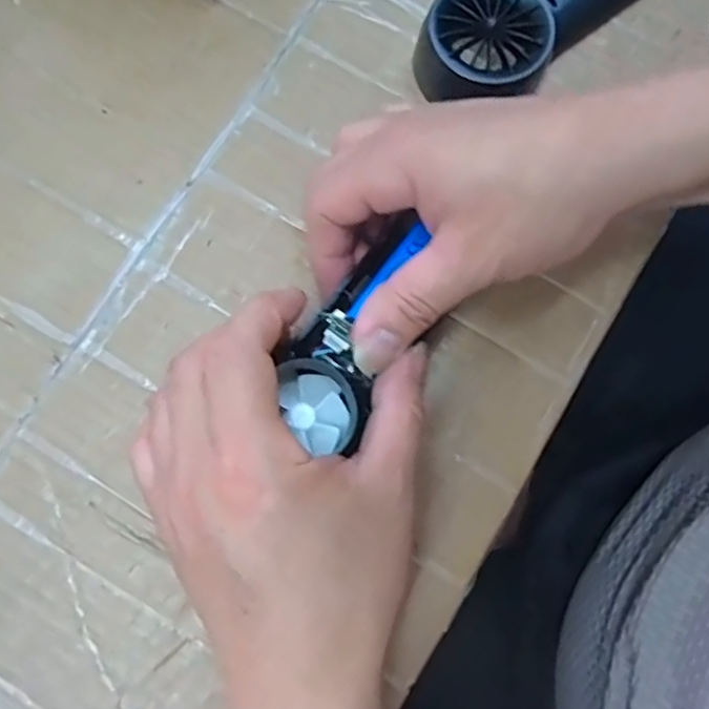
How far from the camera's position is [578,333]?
0.305 m

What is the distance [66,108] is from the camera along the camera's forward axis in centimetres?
30.3

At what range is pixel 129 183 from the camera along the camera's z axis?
0.300 meters

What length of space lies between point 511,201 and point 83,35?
23.0 centimetres

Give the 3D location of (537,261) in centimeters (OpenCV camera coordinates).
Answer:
(6.5, -3.4, 23.7)

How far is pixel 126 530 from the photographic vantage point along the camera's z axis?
0.916ft

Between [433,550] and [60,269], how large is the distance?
204mm

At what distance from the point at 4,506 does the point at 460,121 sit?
0.787ft

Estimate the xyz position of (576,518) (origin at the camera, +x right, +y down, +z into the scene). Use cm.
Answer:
(12.9, 9.4, 40.4)

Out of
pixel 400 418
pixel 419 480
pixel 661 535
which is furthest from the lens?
pixel 661 535

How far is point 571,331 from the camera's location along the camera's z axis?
305 mm

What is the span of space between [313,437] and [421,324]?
5.8cm

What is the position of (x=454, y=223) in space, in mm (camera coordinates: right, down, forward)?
(35, -47, 233)

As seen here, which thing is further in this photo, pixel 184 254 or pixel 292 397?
pixel 184 254

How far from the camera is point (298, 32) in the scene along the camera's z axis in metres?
0.317

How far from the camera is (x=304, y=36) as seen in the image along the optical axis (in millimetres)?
317

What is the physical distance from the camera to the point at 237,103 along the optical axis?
0.310 m

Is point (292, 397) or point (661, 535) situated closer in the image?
point (292, 397)

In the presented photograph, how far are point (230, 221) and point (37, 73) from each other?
0.121 m

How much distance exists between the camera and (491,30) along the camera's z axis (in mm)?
289

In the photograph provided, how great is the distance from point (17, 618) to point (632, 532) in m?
0.292

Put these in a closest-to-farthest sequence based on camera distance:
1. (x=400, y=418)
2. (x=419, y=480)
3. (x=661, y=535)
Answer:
(x=400, y=418) < (x=419, y=480) < (x=661, y=535)
